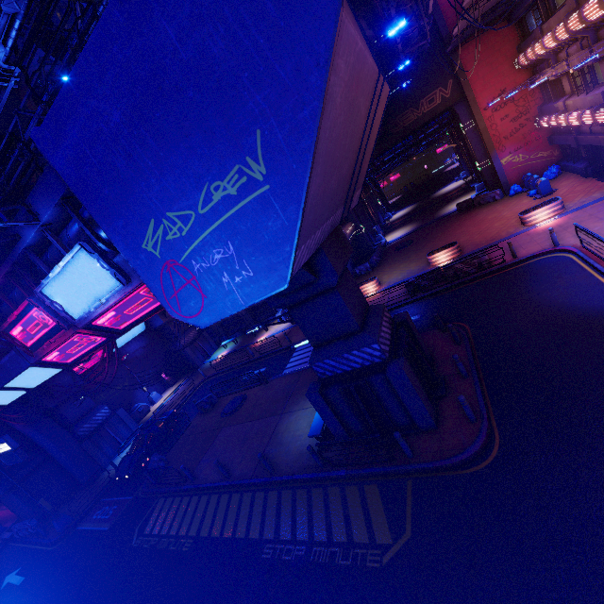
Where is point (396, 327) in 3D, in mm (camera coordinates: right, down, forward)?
(3899, 1067, 12414)

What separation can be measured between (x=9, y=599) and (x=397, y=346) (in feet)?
80.9

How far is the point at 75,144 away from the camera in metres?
7.04

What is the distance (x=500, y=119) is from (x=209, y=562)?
34.5m

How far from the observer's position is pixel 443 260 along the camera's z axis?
2223 cm

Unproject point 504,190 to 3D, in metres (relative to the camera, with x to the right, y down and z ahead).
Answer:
(18.04, -9.96, 26.91)

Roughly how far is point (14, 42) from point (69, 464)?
26166 mm

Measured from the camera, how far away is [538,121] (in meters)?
23.2

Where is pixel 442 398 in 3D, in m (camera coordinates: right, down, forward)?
(5.32, 3.67, 11.47)

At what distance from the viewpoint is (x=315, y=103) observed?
5105 mm

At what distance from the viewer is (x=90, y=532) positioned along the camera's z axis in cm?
1764

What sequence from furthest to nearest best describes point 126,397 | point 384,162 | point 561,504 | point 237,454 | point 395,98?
point 384,162 > point 126,397 > point 395,98 > point 237,454 > point 561,504

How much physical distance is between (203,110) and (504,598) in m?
11.6

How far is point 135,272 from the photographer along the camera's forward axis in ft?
27.3

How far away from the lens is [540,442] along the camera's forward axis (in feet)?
27.8

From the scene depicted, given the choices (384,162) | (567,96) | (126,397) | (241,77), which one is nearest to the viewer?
(241,77)

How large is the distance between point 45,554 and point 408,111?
42913mm

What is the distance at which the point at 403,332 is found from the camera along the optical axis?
11.9 metres

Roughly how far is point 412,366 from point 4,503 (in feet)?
108

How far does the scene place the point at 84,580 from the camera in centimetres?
1423

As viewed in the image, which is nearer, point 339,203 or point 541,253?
point 339,203

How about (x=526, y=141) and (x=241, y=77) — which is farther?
(x=526, y=141)

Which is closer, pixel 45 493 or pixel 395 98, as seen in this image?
pixel 45 493
